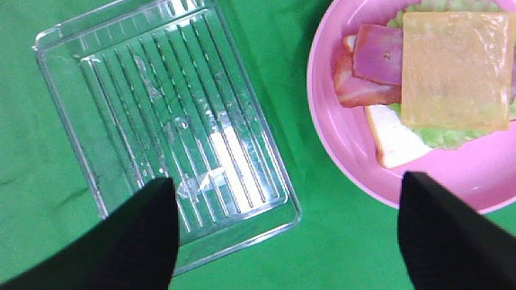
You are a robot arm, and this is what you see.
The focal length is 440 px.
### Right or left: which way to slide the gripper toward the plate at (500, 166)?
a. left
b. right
b

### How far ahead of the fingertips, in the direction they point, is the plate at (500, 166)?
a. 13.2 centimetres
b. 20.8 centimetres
b

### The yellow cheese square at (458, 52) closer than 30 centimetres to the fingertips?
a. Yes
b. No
a

